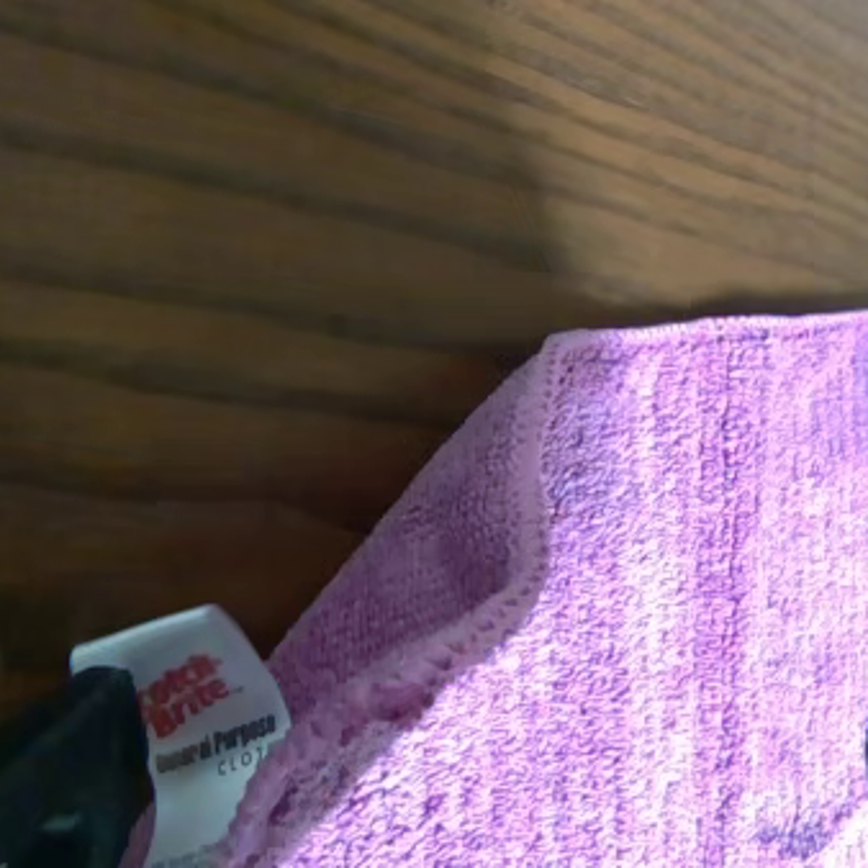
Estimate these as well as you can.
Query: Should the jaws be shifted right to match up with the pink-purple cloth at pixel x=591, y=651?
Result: Yep.
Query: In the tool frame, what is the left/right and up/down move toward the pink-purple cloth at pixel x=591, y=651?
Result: 1.9 centimetres right, 3.8 centimetres down.
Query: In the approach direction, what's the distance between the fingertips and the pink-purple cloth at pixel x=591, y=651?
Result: ~5.1 centimetres.
